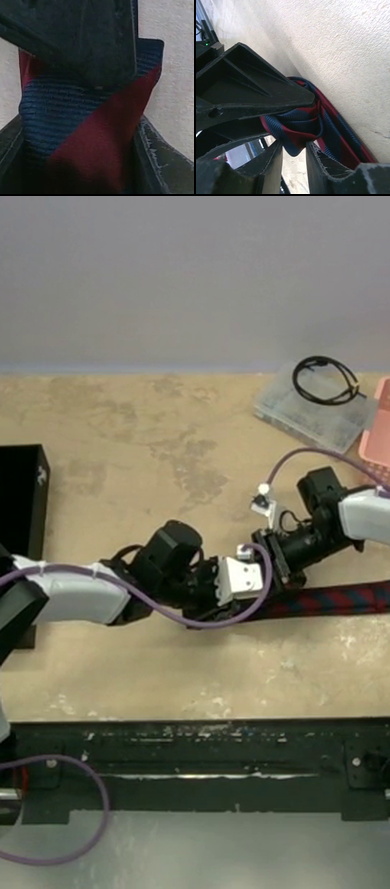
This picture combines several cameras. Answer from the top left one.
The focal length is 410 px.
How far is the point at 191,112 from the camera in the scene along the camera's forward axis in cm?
15.8

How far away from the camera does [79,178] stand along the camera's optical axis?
0.117 metres

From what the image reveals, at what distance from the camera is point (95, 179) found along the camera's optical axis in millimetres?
117

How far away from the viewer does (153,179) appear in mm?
86

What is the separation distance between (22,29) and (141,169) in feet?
0.145

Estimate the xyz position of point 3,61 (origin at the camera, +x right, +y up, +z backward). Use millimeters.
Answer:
(-37, 14, -162)

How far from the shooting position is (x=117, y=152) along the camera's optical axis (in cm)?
11.7

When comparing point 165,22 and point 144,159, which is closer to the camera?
point 144,159

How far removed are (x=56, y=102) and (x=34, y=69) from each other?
0.013 m

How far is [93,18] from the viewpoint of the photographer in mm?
97

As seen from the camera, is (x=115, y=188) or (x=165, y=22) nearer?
(x=115, y=188)

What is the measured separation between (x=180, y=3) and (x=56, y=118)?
73mm

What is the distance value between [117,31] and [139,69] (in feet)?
0.081

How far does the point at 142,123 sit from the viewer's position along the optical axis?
0.409 ft

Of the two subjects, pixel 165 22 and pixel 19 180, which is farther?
pixel 165 22

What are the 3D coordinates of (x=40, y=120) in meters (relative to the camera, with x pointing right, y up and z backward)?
(-0.016, -0.006, -0.116)

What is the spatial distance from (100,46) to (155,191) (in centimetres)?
3.9

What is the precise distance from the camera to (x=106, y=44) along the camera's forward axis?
0.102m

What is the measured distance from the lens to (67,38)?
9.9 cm

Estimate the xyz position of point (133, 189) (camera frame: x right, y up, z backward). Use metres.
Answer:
(0.011, -0.026, -0.121)
